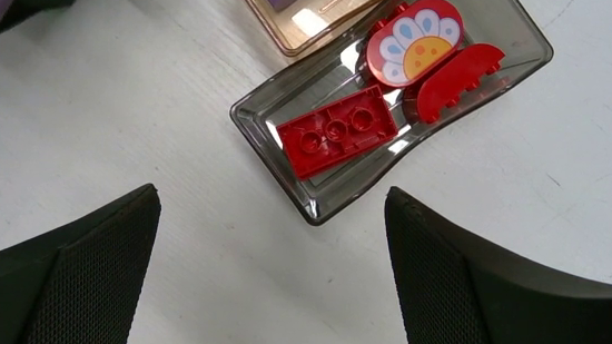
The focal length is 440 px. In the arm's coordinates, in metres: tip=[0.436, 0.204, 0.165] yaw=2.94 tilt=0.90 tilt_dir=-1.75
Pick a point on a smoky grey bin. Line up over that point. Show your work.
Smoky grey bin: at (299, 189)
Where the gripper would land: (282, 179)
Error right in the picture ≈ 0.010 m
Error up in the picture ≈ -0.005 m
Picture right, in the arm's axes = (cos(yaw), sin(yaw)) = (cos(2.94), sin(2.94)) = (-0.980, 0.200)
Picture up, in the arm's axes = (-sin(yaw), cos(yaw)) = (-0.200, -0.980)
Move = error right × picture right + error up × picture up = 0.010 × (-0.980, 0.200) + (-0.005) × (-0.200, -0.980) = (-0.009, 0.007) m
Target = tip + move = (0.436, 0.204) + (-0.009, 0.007) = (0.427, 0.211) m
Length of the move = √((-0.009)² + 0.007²) = 0.011 m
Already lined up (within 0.02 m)? 0.011 < 0.02, so yes
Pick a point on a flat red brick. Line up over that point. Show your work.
Flat red brick: at (335, 134)
Where the gripper would land: (282, 179)
Error right in the picture ≈ 0.030 m
Error up in the picture ≈ 0.027 m
Picture right, in the arm's axes = (cos(yaw), sin(yaw)) = (cos(2.94), sin(2.94)) = (-0.980, 0.200)
Picture up, in the arm's axes = (-sin(yaw), cos(yaw)) = (-0.200, -0.980)
Move = error right × picture right + error up × picture up = 0.030 × (-0.980, 0.200) + 0.027 × (-0.200, -0.980) = (-0.035, -0.020) m
Target = tip + move = (0.436, 0.204) + (-0.035, -0.020) = (0.401, 0.184) m
Length of the move = √((-0.035)² + (-0.020)²) = 0.040 m
Already lined up (within 0.02 m)? 0.040 ≥ 0.02, so no
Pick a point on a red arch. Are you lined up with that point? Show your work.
Red arch: at (455, 79)
Where the gripper would land: (282, 179)
Error right in the picture ≈ 0.103 m
Error up in the picture ≈ 0.060 m
Picture right, in the arm's axes = (cos(yaw), sin(yaw)) = (cos(2.94), sin(2.94)) = (-0.980, 0.200)
Picture up, in the arm's axes = (-sin(yaw), cos(yaw)) = (-0.200, -0.980)
Move = error right × picture right + error up × picture up = 0.103 × (-0.980, 0.200) + 0.060 × (-0.200, -0.980) = (-0.113, -0.038) m
Target = tip + move = (0.436, 0.204) + (-0.113, -0.038) = (0.323, 0.166) m
Length of the move = √((-0.113)² + (-0.038)²) = 0.119 m
Lined up (within 0.02 m)? 0.119 ≥ 0.02, so no
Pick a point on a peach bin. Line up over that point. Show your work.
Peach bin: at (246, 5)
Where the gripper would land: (282, 179)
Error right in the picture ≈ -0.028 m
Error up in the picture ≈ 0.116 m
Picture right, in the arm's axes = (cos(yaw), sin(yaw)) = (cos(2.94), sin(2.94)) = (-0.980, 0.200)
Picture up, in the arm's axes = (-sin(yaw), cos(yaw)) = (-0.200, -0.980)
Move = error right × picture right + error up × picture up = -0.028 × (-0.980, 0.200) + 0.116 × (-0.200, -0.980) = (0.004, -0.119) m
Target = tip + move = (0.436, 0.204) + (0.004, -0.119) = (0.440, 0.085) m
Length of the move = √(0.004² + (-0.119)²) = 0.119 m
Already lined up (within 0.02 m)? 0.119 ≥ 0.02, so no
